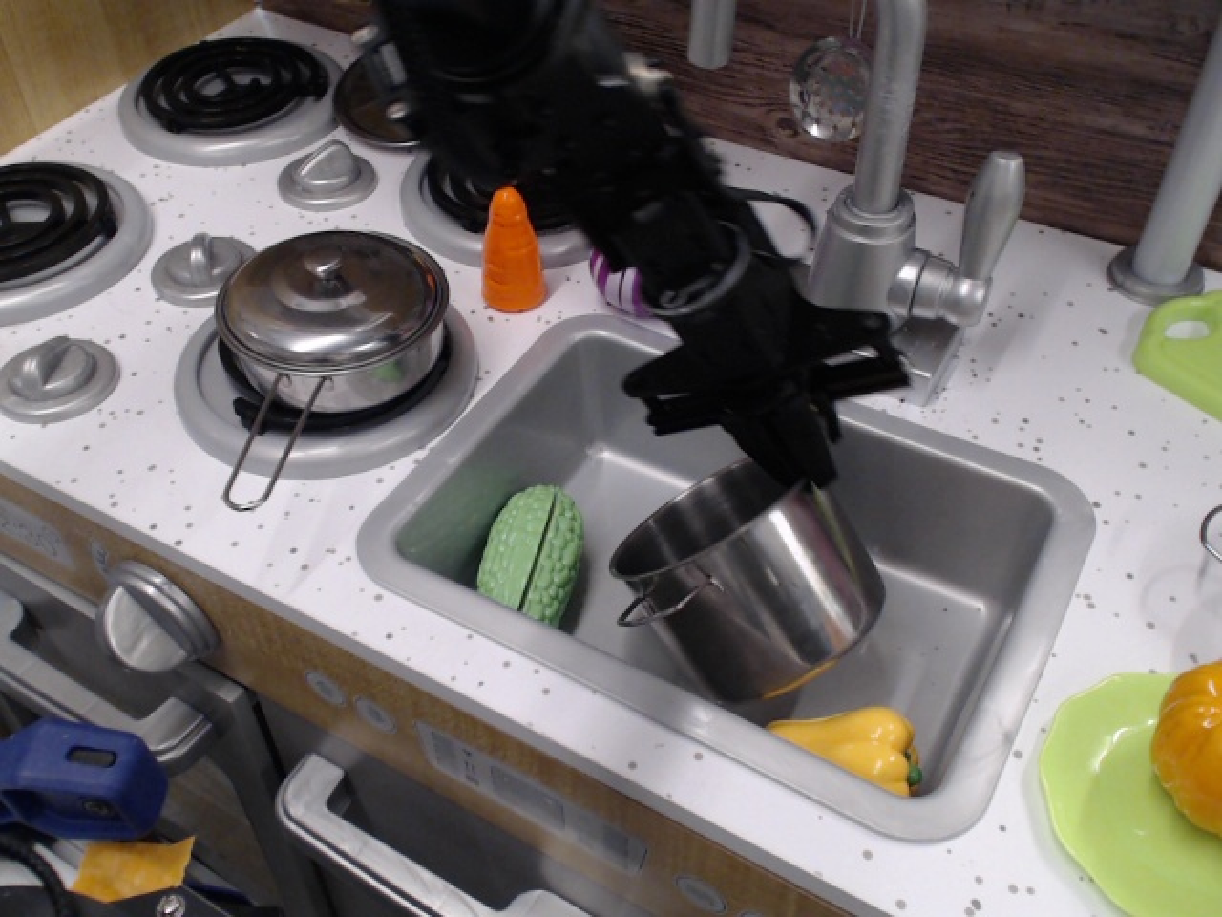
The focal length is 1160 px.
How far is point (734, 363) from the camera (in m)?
0.395
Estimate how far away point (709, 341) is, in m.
0.388
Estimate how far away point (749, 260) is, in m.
0.369
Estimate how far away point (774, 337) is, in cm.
39.6
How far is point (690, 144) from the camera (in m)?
0.332
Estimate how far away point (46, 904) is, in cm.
25.4
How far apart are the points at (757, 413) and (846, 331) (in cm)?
5.2
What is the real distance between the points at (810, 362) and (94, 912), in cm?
26.1
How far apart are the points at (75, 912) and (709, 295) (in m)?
0.238
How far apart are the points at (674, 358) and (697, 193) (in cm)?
7.9
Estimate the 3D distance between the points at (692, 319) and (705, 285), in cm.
1.2
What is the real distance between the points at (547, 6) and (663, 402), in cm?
20.7
